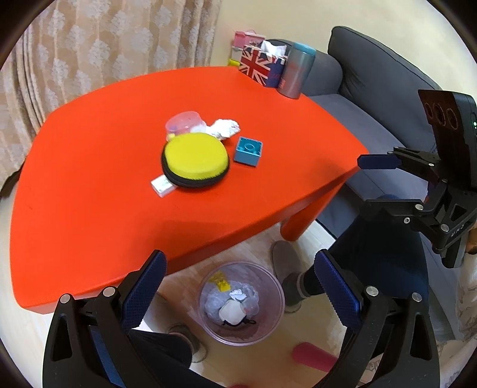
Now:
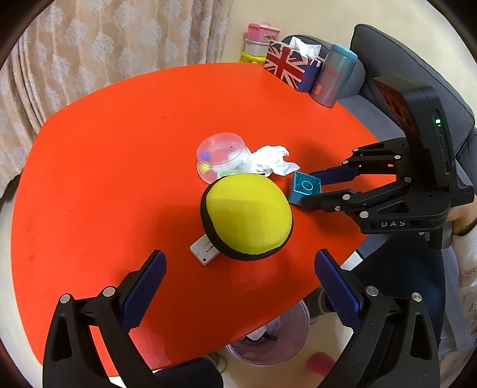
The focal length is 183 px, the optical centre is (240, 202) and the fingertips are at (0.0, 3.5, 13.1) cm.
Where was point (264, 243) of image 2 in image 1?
[202, 171]
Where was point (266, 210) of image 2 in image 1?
[206, 152]
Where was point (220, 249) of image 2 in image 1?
[170, 178]
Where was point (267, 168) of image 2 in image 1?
[218, 134]
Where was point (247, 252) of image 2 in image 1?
[188, 177]
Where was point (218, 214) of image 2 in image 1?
[171, 155]
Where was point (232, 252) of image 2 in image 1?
[178, 178]
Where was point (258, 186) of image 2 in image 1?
[202, 138]
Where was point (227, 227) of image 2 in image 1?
[176, 163]
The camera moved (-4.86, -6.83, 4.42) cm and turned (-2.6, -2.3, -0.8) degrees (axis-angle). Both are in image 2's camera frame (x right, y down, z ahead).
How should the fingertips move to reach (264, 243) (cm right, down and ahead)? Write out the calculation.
In image 1: (202, 171)
Lens distortion: small
Without the rotation = (202, 171) rotated by (2.6, 2.3, 0.8) degrees = (210, 162)
Shift in y = 162 - 243 = -81 px
Pixels from centre = 162 - 202 = -40 px
Depth = (focal length * move down - pixels from centre * move ahead) / shift = (183 * (-6.83) - (-40) * 4.42) / (-81) = (-1249.89 - (-176.8)) / (-81) = -1073.09 / (-81) = 13.2 cm
Right of the camera = (x - centre x) * depth / focal length = (264 - 240) * 13.2 / 183 = 1.7 cm
Down from the camera = (y - centre y) * depth / focal length = (243 - 202) * 13.2 / 183 = 3.0 cm
Offset = (right, down, depth) - fingertips = (1.7, 3.0, 13.2) - (0.0, 3.5, 13.1) = (1.7, -0.5, 0.1) cm
Between the fingers? yes
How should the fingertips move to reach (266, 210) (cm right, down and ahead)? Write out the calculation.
In image 1: (206, 152)
Lens distortion: small
Without the rotation = (206, 152) rotated by (2.6, 2.3, 0.8) degrees = (214, 143)
Shift in y = 143 - 210 = -67 px
Pixels from centre = 143 - 202 = -59 px
Depth = (focal length * move down - pixels from centre * move ahead) / shift = (183 * (-6.83) - (-59) * 4.42) / (-67) = (-1249.89 - (-260.78)) / (-67) = -989.11 / (-67) = 14.8 cm
Right of the camera = (x - centre x) * depth / focal length = (266 - 240) * 14.8 / 183 = 2.1 cm
Down from the camera = (y - centre y) * depth / focal length = (210 - 202) * 14.8 / 183 = 0.6 cm
Offset = (right, down, depth) - fingertips = (2.1, 0.6, 14.8) - (0.0, 3.5, 13.1) = (2.1, -2.9, 1.7) cm
Between the fingers? no
